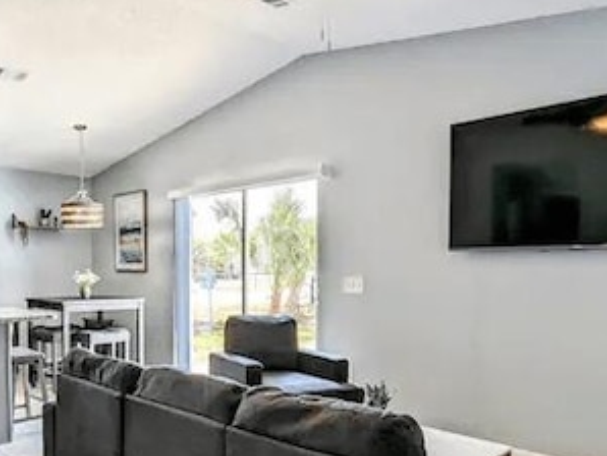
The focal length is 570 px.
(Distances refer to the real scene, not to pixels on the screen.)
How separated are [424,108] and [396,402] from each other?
7.17 ft

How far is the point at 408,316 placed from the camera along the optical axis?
4.45 metres

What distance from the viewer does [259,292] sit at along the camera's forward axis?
5.63 meters

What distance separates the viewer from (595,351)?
3.70 m

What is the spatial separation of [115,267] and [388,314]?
12.9ft

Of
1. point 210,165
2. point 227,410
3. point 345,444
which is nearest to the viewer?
point 345,444

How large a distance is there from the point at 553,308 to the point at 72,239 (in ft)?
18.9

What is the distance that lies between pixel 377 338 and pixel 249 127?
237cm

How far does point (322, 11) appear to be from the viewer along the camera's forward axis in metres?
4.02

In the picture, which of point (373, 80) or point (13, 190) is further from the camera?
point (13, 190)

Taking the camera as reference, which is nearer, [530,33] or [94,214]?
[530,33]

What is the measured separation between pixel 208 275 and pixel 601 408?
12.3 feet

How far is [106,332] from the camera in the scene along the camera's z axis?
5.45 metres

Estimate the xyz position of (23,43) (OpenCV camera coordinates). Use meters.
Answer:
(-2.06, -1.35, 3.98)

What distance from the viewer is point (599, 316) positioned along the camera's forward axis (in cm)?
370

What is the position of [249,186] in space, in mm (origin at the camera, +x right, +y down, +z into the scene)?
(-558, -380, 5510)

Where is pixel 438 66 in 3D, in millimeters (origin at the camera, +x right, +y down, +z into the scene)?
(888, -1104, 4394)

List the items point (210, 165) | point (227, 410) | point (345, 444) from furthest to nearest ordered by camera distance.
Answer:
point (210, 165) → point (227, 410) → point (345, 444)

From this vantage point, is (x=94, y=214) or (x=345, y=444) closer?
(x=345, y=444)

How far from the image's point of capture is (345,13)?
159 inches

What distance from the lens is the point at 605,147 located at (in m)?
3.67

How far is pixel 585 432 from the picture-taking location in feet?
12.1

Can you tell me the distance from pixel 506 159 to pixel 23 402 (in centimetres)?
440
